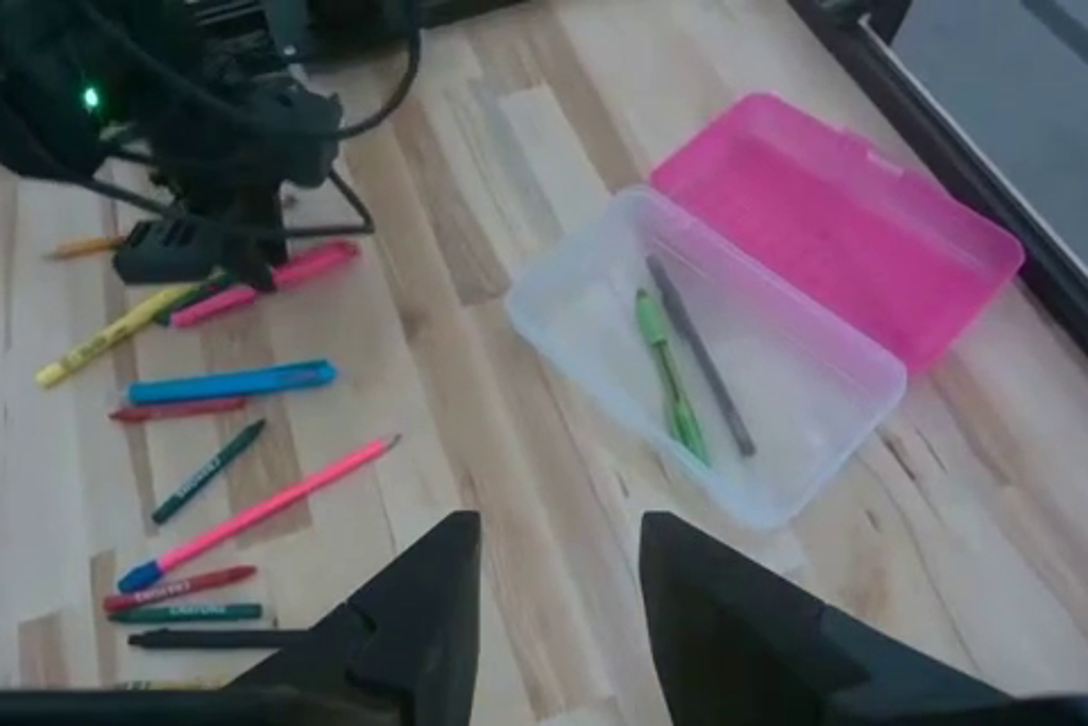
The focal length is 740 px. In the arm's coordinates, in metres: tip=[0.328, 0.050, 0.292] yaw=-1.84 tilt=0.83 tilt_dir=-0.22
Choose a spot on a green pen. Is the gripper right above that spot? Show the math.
Green pen: at (669, 366)
Spot straight below the gripper: (539, 714)
Gap right in the image: about 0.087 m
Gap up in the image: about 0.201 m
Image right, in the arm's axes = (cos(yaw), sin(yaw)) = (cos(-1.84), sin(-1.84)) = (-0.266, -0.964)
Image up, in the arm's axes = (-sin(yaw), cos(yaw)) = (0.964, -0.266)
Move = gap right * image right + gap up * image up = 0.087 * (-0.266, -0.964) + 0.201 * (0.964, -0.266) = (0.171, -0.137) m
New position = tip + move = (0.328, 0.050) + (0.171, -0.137) = (0.499, -0.087) m
Length of the move = sqrt(0.171^2 + (-0.137)^2) = 0.219 m
Lined up (within 0.02 m)? 0.219 >= 0.02, so no
